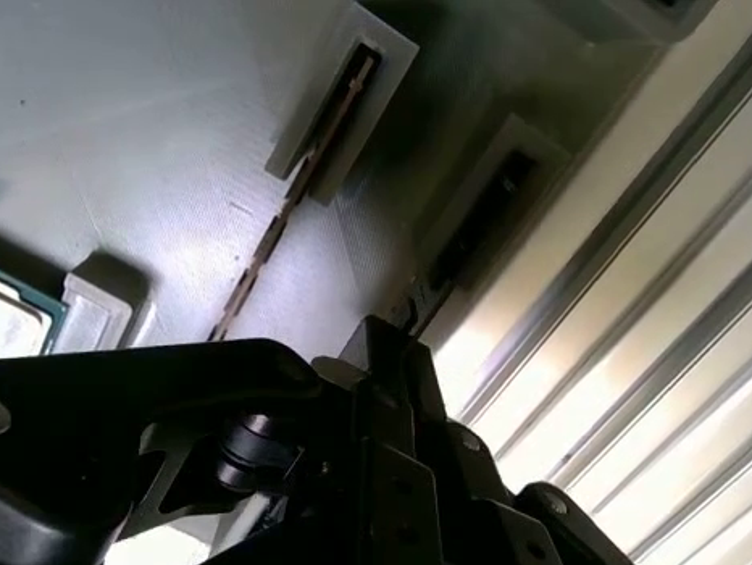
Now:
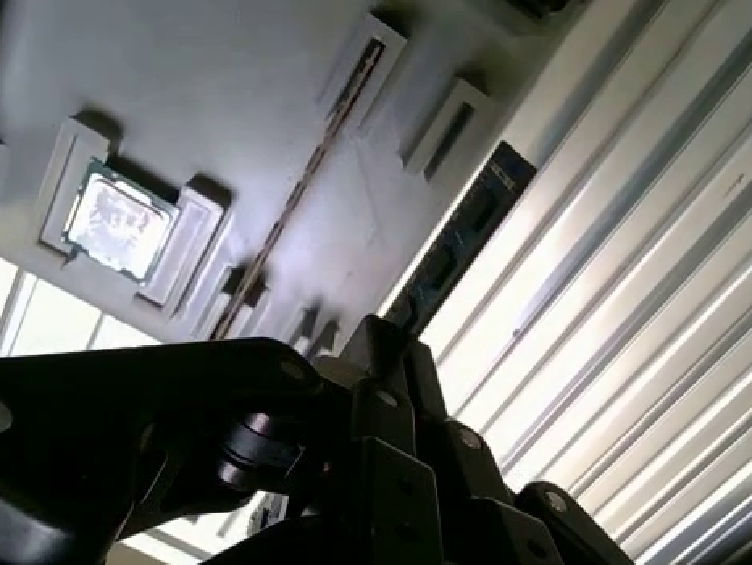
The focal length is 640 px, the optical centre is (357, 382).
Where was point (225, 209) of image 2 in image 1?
[136, 306]
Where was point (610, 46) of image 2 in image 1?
[744, 59]
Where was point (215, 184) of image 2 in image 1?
[122, 266]
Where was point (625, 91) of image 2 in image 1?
out of view
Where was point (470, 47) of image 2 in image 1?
[519, 60]
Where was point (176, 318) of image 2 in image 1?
hidden
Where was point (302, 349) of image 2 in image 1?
hidden
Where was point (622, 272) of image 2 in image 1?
[728, 389]
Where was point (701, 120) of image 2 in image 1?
out of view
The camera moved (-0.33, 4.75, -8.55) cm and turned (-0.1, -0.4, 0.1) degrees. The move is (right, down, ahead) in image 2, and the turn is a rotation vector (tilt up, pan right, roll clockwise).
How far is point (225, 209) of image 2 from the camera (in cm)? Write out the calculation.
Same point in image 1: (136, 306)
Lens distortion: small
Without the rotation = (136, 306) rotated by (0.1, 0.4, -0.1) degrees = (141, 305)
Parallax in y = 305 - 209 = 96 px
Pixels from centre = 305 - 382 = -77 px
Depth = (focal length * move down - pixels from centre * move ahead) / parallax = (640 * 4.75 - (-77) * (-8.55)) / 96 = (3040 - 658.35) / 96 = 2381.65 / 96 = 24.8 cm
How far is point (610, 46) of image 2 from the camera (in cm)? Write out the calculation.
Same point in image 1: (744, 59)
Lens distortion: small
Without the rotation = (744, 59) rotated by (0.1, 0.4, -0.1) degrees = (750, 56)
Parallax in x = 750 - 610 = 140 px
Pixels from centre = 750 - 357 = 393 px
Depth = (focal length * move right - pixels from centre * move ahead) / parallax = (640 * (-0.33) - 393 * (-8.55)) / 140 = (-211.2 - (-3360.15)) / 140 = 3148.95 / 140 = 22.5 cm
